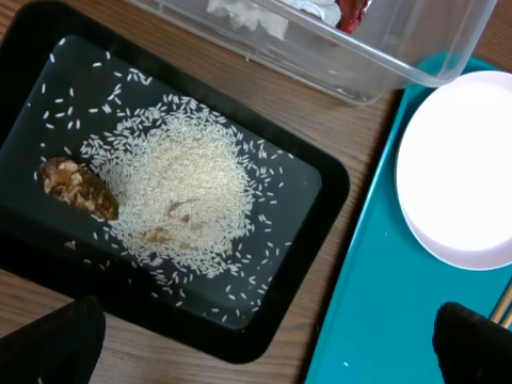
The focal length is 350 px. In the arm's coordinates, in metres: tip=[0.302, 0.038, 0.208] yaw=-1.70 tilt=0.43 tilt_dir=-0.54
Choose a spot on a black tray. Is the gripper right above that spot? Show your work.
Black tray: pixel (12, 233)
Going straight down, the gripper lands at: (226, 215)
Offset right in the picture ≈ -0.171 m
Offset up in the picture ≈ -0.012 m
Picture right, in the arm's axes = (cos(yaw), sin(yaw)) = (cos(-1.70), sin(-1.70)) = (-0.129, -0.992)
Picture up, in the arm's axes = (-sin(yaw), cos(yaw)) = (0.992, -0.129)
Move = offset right * picture right + offset up * picture up = -0.171 * (-0.129, -0.992) + (-0.012) * (0.992, -0.129) = (0.010, 0.171) m
Target = tip + move = (0.302, 0.038) + (0.010, 0.171) = (0.312, 0.209) m
Length of the move = sqrt(0.010^2 + 0.171^2) = 0.171 m
Lined up (within 0.02 m)? 0.171 >= 0.02, so no
